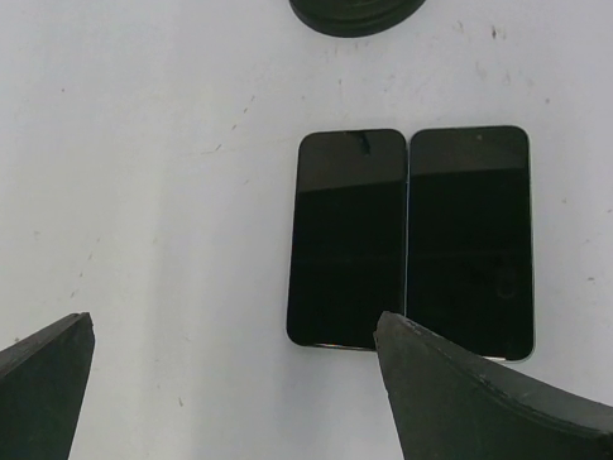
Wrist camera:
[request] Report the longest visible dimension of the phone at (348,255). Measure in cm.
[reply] Approx. 14.5 cm
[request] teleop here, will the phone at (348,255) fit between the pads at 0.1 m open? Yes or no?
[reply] Yes
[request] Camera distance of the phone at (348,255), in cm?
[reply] Approx. 31.5 cm
